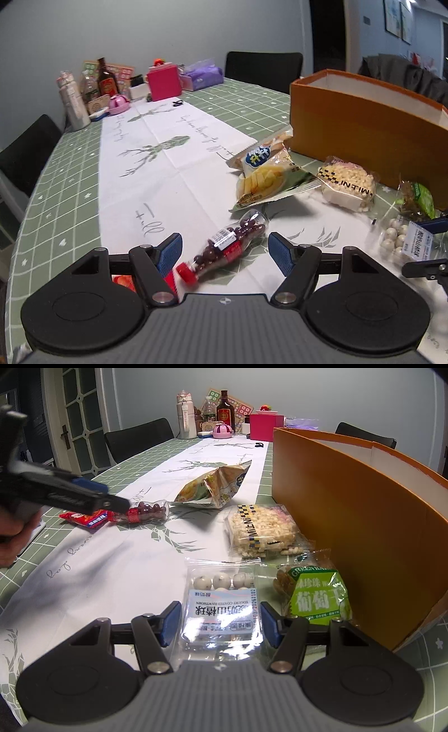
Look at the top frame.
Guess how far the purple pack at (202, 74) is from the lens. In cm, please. About 72.5 centimetres.
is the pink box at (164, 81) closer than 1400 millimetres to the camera Yes.
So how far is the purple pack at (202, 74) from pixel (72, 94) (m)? About 0.511 metres.
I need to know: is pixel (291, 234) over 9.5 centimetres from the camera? Yes.
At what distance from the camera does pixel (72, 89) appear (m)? About 0.554 metres.
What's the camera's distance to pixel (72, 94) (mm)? About 561 millimetres.
